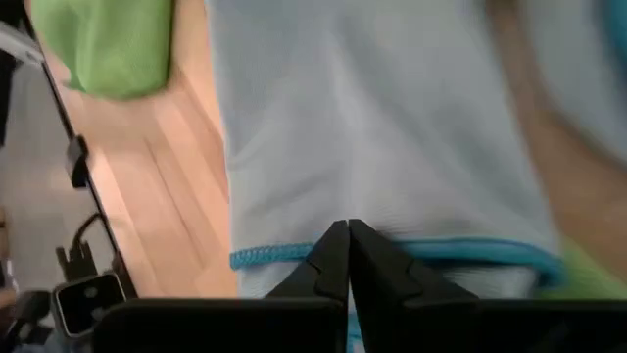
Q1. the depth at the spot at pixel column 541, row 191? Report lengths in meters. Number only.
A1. 0.092

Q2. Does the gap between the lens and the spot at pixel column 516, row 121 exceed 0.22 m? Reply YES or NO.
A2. NO

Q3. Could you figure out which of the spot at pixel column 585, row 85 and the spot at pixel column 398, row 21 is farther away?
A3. spot at pixel column 398, row 21

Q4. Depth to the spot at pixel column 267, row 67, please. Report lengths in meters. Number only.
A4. 0.143

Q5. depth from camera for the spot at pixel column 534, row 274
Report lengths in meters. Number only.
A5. 0.087

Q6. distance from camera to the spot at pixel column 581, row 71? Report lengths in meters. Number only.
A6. 0.078

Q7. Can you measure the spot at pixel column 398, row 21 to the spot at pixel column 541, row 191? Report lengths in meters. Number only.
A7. 0.073

